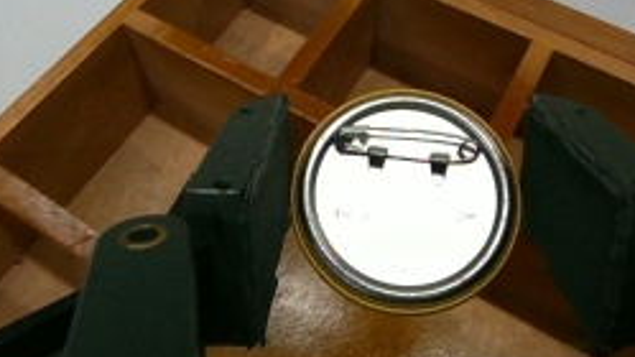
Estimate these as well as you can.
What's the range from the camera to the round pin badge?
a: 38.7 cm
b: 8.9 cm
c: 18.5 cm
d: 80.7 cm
b
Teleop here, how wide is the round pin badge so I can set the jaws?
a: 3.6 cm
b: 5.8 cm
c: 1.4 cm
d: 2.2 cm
a
